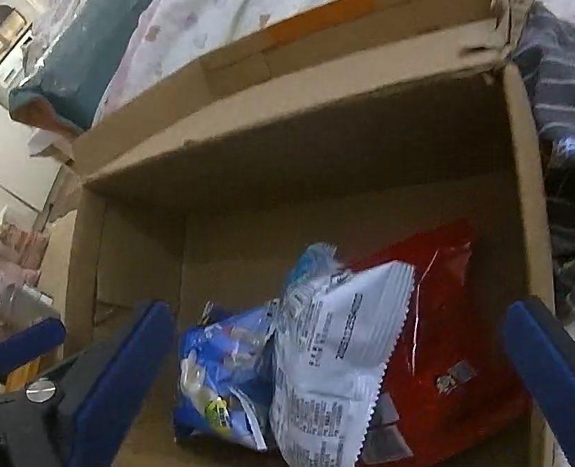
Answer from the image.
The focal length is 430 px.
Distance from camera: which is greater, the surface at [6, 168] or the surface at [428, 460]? the surface at [6, 168]
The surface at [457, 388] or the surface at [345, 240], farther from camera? the surface at [345, 240]
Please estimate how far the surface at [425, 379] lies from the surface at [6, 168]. approx. 274.8 centimetres
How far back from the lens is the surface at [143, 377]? approx. 9.6 centimetres
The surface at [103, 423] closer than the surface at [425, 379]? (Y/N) Y
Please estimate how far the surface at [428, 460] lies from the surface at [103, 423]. approx. 16.8 centimetres
